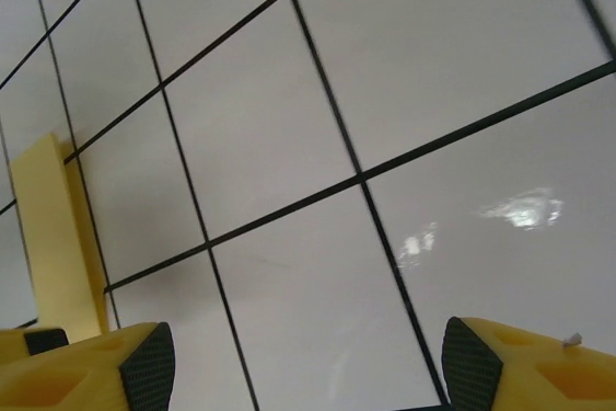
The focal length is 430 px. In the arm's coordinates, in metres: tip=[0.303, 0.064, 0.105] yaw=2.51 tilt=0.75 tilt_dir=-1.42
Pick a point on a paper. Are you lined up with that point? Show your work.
Paper: pixel (53, 233)
Going straight down, the gripper lands at: (438, 274)
Gap right in the image ≈ -0.288 m
Gap up in the image ≈ 0.010 m
Image right, in the arm's axes = (cos(yaw), sin(yaw)) = (cos(2.51), sin(2.51)) = (-0.807, 0.590)
Image up, in the arm's axes = (-sin(yaw), cos(yaw)) = (-0.590, -0.807)
Move = gap right · image right + gap up · image up = -0.288 · (-0.807, 0.590) + 0.010 · (-0.590, -0.807) = (0.227, -0.178) m
Target = tip + move = (0.303, 0.064) + (0.227, -0.178) = (0.530, -0.114) m
Length of the move = √(0.227² + (-0.178)²) = 0.288 m
Lined up (within 0.02 m)? 0.288 ≥ 0.02, so no
